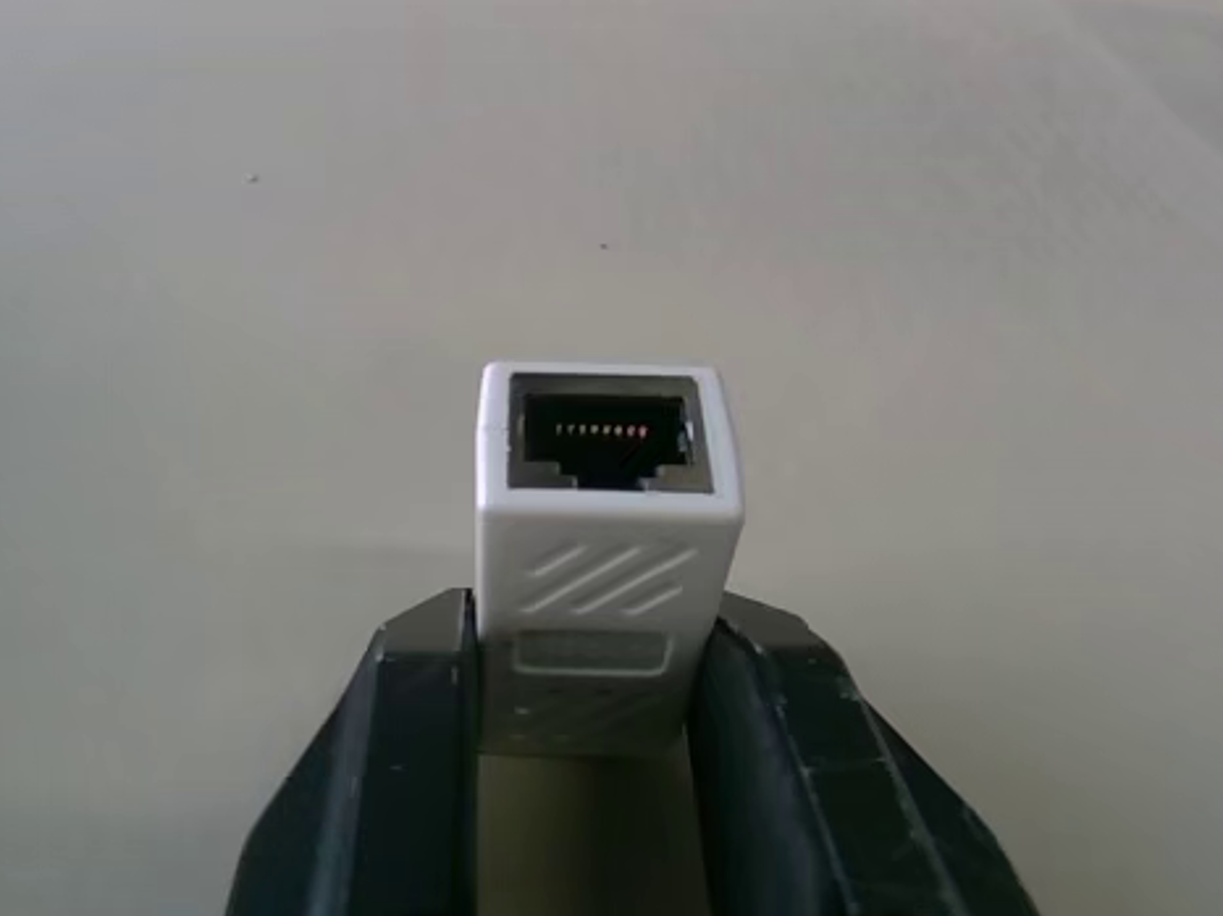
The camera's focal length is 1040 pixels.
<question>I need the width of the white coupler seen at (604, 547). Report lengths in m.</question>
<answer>~0.020 m.</answer>
